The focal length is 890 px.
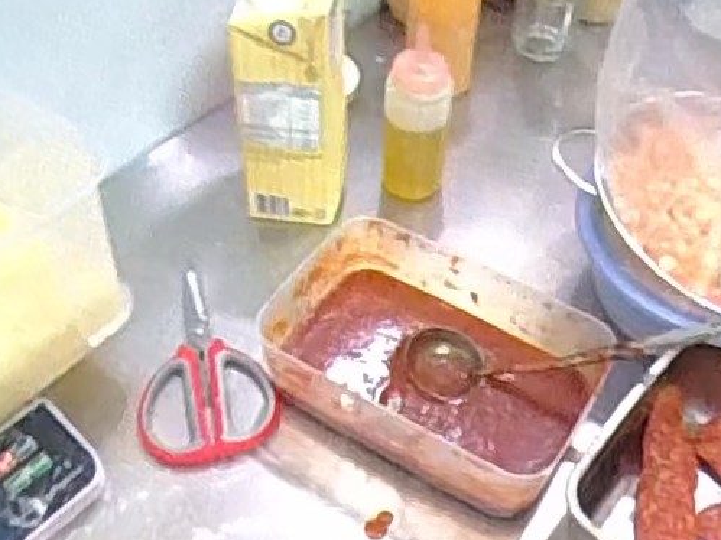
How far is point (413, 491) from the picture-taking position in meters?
0.59

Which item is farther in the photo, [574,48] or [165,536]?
[574,48]

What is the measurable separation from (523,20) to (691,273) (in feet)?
1.28

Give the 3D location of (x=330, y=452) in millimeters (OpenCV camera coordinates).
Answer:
(-21, 126, 615)

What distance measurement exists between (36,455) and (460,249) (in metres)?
0.38

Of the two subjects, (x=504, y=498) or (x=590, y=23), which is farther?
(x=590, y=23)

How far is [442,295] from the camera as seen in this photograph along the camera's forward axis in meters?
0.67

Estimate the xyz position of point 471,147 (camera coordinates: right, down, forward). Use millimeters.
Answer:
(102, -112, 821)

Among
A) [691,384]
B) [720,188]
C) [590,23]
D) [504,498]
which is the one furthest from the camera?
[590,23]

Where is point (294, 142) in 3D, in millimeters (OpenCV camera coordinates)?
(-51, -98, 686)

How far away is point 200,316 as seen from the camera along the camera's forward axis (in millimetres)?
667

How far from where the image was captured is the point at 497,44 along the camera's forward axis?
36.84 inches

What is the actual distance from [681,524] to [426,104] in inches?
14.29

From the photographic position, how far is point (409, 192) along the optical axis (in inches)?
30.04

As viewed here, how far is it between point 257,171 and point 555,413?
0.30 m

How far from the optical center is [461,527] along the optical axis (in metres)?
0.58

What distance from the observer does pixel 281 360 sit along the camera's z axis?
0.59 meters

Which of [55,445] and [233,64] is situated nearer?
[55,445]

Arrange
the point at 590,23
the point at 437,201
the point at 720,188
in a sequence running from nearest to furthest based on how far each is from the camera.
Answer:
the point at 720,188 < the point at 437,201 < the point at 590,23

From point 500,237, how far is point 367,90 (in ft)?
0.69

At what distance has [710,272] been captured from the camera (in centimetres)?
61.5

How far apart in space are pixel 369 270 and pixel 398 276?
2.4 cm

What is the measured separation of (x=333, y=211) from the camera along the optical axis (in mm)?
738
